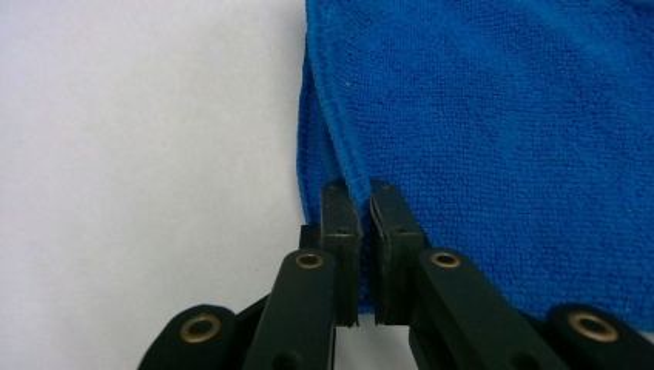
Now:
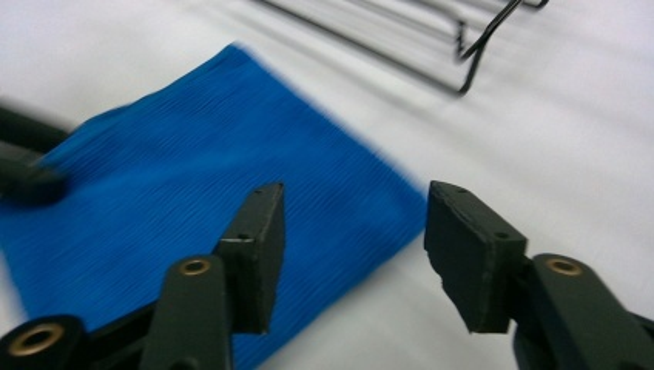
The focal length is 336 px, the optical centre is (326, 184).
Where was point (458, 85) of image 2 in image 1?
out of view
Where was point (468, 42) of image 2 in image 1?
out of view
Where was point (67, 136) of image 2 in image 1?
moved
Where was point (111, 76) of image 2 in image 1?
out of view
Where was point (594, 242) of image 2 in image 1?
out of view
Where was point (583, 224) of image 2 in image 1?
out of view
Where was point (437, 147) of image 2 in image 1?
out of view
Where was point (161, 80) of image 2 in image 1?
out of view
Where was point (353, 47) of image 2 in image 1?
out of view
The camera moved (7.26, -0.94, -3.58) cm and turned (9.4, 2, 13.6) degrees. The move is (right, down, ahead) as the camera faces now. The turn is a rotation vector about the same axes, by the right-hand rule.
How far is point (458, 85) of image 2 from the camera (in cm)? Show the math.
Same point in image 1: out of view, so can't triangulate
Depth ~ 20.2 cm
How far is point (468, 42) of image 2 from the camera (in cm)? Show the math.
Same point in image 1: out of view, so can't triangulate
Depth ~ 22.3 cm
